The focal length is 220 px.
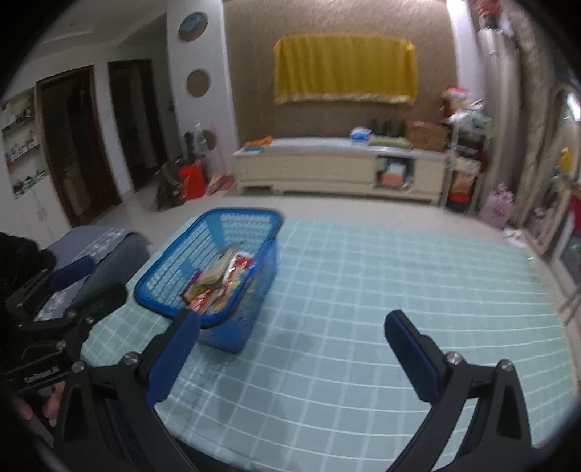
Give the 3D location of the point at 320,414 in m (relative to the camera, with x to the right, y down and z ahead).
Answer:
(0.038, 0.223, 0.234)

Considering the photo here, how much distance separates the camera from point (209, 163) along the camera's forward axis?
2037mm

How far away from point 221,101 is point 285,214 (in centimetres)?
128.8

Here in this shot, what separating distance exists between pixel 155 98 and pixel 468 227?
4.207 meters

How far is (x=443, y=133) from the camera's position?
1.213 m

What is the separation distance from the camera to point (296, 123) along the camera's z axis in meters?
1.731

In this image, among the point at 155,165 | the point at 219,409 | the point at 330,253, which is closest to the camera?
the point at 219,409

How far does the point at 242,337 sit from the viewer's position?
30.6cm

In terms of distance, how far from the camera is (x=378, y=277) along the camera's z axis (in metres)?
0.425

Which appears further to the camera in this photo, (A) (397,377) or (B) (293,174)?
(B) (293,174)

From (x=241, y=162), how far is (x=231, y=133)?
474 mm

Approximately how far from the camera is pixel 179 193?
6.005 feet

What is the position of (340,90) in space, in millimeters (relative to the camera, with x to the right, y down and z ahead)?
(380, -1227, 1399)

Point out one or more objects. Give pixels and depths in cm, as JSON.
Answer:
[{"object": "basket", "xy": [171, 269], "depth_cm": 34.7}]

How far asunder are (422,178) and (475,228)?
56.6 cm

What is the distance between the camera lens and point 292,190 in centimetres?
180.7

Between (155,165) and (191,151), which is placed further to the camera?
(155,165)

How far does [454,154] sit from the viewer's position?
1.199 meters
